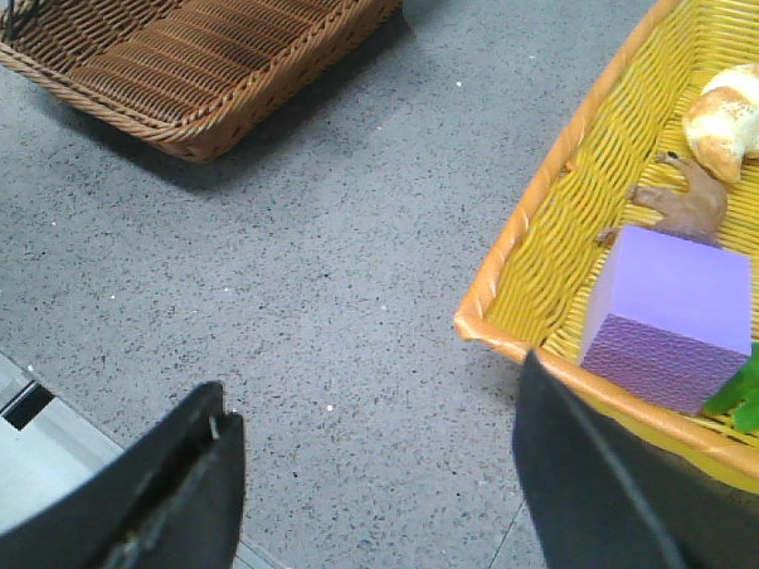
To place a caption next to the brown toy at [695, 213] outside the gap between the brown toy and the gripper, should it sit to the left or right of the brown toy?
right
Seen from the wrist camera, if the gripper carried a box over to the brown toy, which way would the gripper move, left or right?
right
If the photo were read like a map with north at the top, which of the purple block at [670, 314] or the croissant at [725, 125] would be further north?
the croissant
